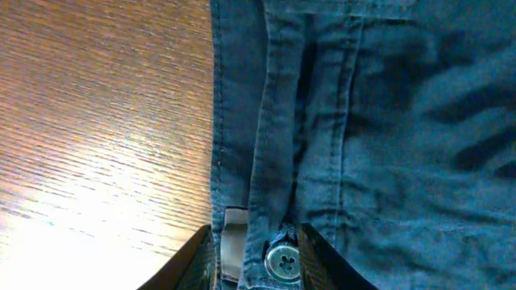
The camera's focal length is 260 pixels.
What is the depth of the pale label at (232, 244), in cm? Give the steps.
True size ≈ 1.0 cm
Opposite edges: (220, 242), (244, 246)
Size in the image = √((244 - 220)² + (246 - 242)²) = 24 px
Depth = focal length · true size / size in the image = 260 · 1.0 / 24 = 10.8 cm
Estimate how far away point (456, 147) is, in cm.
10.1
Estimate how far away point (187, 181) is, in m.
0.116
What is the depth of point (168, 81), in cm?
10.2
